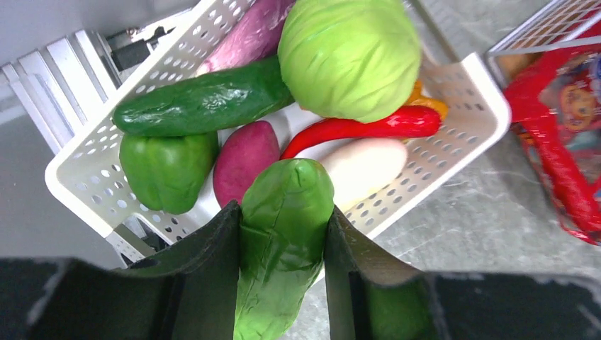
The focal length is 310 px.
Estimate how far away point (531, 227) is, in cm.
34.2
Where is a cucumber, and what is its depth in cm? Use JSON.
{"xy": [206, 103], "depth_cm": 22.6}
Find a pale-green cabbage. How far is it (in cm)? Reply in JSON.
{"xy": [349, 57], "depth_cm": 17.6}
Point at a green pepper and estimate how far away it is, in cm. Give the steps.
Position in the image: (166, 171)
Edges: (124, 174), (210, 172)
Size in pixels = √((210 - 124)² + (174 - 172)²) = 86 px
True size ≈ 6.9 cm
Distance = focal length × true size / size in pixels = 310 × 6.9 / 86 = 24.9 cm
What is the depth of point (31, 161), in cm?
30.4
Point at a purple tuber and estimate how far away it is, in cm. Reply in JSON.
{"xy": [244, 159], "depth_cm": 25.8}
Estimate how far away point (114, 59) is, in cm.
29.5
